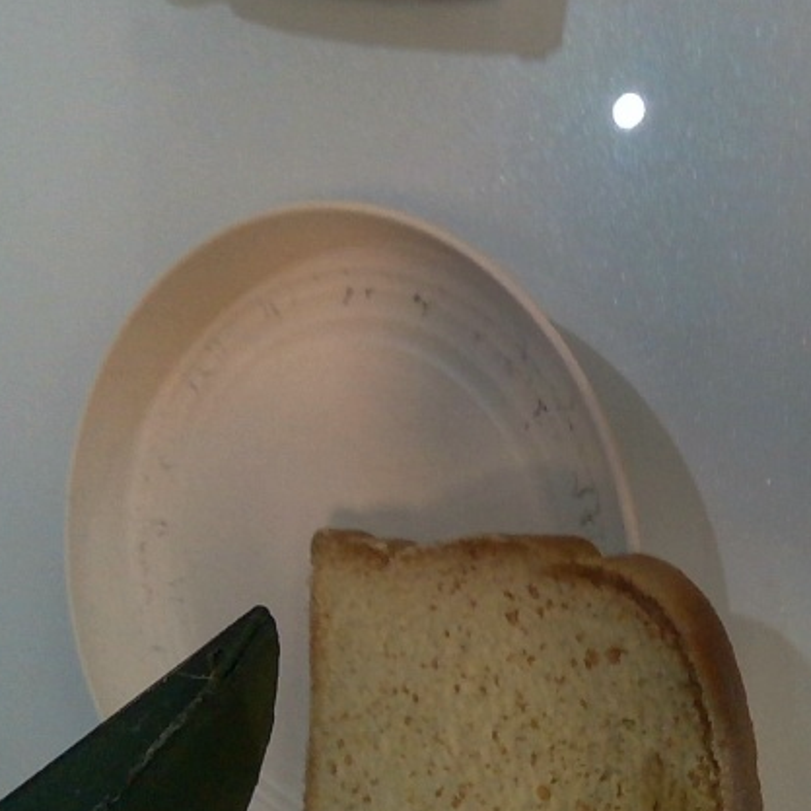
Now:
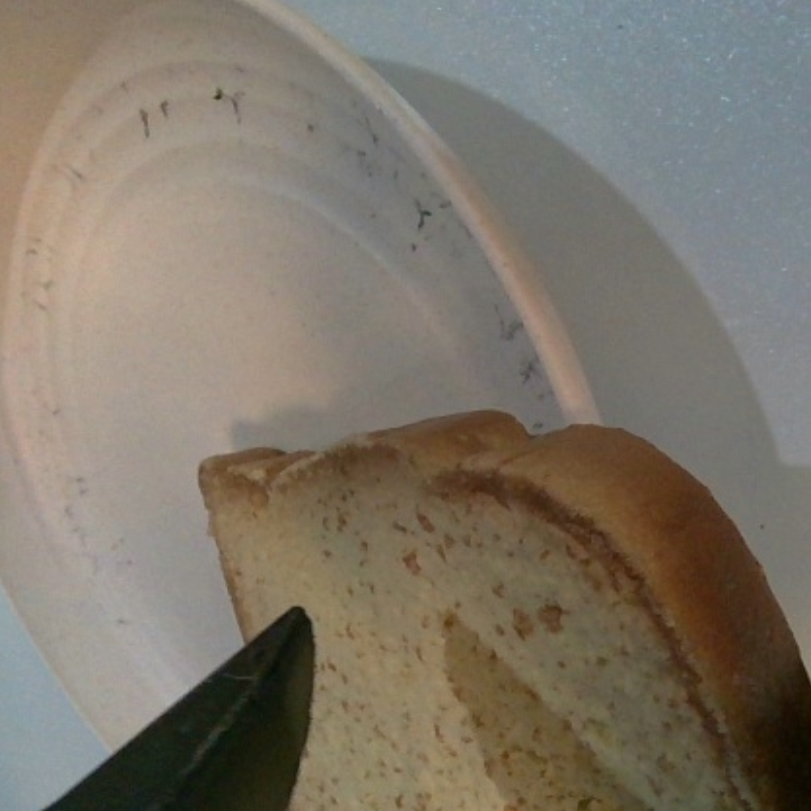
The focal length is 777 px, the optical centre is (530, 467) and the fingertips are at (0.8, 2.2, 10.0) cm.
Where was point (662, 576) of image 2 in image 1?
[690, 635]
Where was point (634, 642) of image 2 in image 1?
[667, 669]
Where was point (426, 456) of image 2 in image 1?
[547, 552]
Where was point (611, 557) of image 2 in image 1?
[664, 620]
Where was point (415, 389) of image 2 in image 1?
[497, 513]
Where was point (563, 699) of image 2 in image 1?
[608, 706]
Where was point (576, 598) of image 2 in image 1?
[635, 643]
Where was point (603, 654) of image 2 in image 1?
[644, 677]
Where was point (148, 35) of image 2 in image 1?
[382, 252]
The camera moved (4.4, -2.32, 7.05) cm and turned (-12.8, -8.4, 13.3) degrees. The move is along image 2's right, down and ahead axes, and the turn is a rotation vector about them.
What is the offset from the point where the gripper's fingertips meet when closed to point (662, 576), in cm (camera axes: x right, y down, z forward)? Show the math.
Same point in image 1: (690, 635)
Lens distortion: small
Without the rotation = (690, 635) rotated by (12.8, 8.4, -13.3) degrees = (824, 408)
Parallax in y = 408 - 576 = -168 px
Pixels from centre = 408 - 467 = -59 px
Depth = (focal length * move down - pixels from centre * move ahead) / parallax = (777 * (-2.32) - (-59) * 7.05) / (-168) = (-1802.64 - (-415.95)) / (-168) = -1386.69 / (-168) = 8.3 cm
Right of the camera = (x - centre x) * depth / focal length = (662 - 530) * 8.3 / 777 = 1.4 cm
Down from the camera = (y - centre y) * depth / focal length = (576 - 467) * 8.3 / 777 = 1.2 cm
From the fingertips = (right, down, depth) - fingertips = (1.4, 1.2, 8.3) - (0.8, 2.2, 10.0) = (0.6, -1.0, -1.7) cm
Would the fingertips close on that exact spot? no
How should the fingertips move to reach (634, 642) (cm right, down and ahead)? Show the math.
Same point in image 1: (667, 669)
Lens distortion: small
Without the rotation = (667, 669) rotated by (12.8, 8.4, -13.3) degrees = (806, 446)
Parallax in y = 446 - 642 = -196 px
Pixels from centre = 446 - 467 = -21 px
Depth = (focal length * move down - pixels from centre * move ahead) / parallax = (777 * (-2.32) - (-21) * 7.05) / (-196) = (-1802.64 - (-148.05)) / (-196) = -1654.59 / (-196) = 8.4 cm
Right of the camera = (x - centre x) * depth / focal length = (634 - 530) * 8.4 / 777 = 1.1 cm
Down from the camera = (y - centre y) * depth / focal length = (642 - 467) * 8.4 / 777 = 1.9 cm
From the fingertips = (right, down, depth) - fingertips = (1.1, 1.9, 8.4) - (0.8, 2.2, 10.0) = (0.3, -0.3, -1.6) cm
Would the fingertips close on that exact spot? maybe
